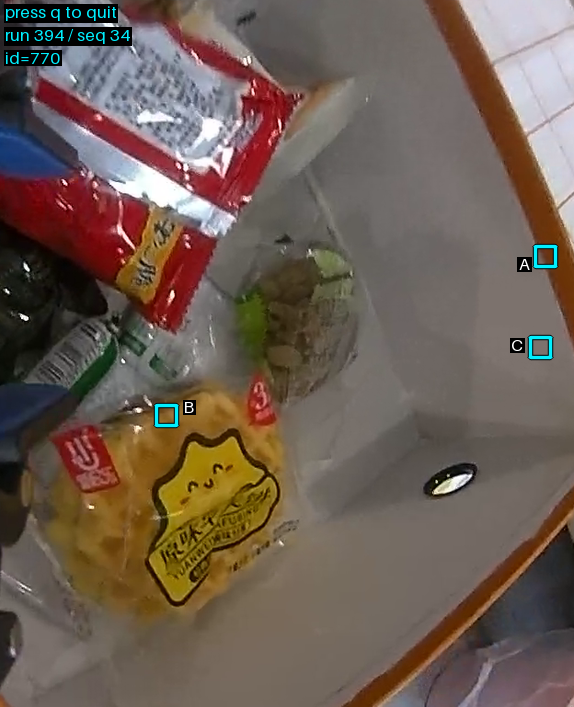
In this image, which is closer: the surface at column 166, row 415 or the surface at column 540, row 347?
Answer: surface at column 166, row 415
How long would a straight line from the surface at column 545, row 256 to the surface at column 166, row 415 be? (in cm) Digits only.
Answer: 13.7
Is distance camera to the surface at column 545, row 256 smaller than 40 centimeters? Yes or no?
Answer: Yes
